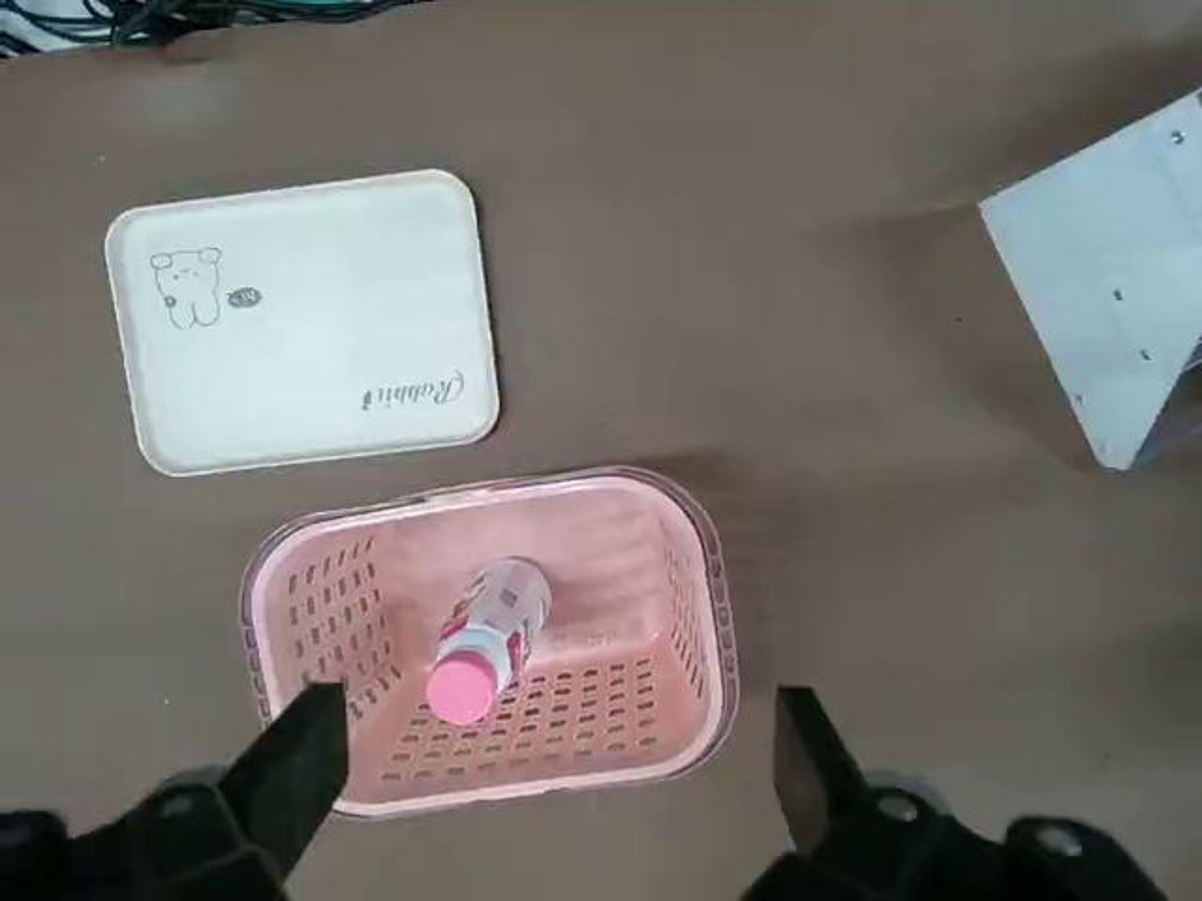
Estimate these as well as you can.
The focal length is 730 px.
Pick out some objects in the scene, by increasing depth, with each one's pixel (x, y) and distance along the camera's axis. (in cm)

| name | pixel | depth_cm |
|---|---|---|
| white bottle pink cap | [462, 687] | 41.7 |
| pink plastic basket | [631, 676] | 57.4 |
| white rectangular tray | [340, 320] | 59.7 |

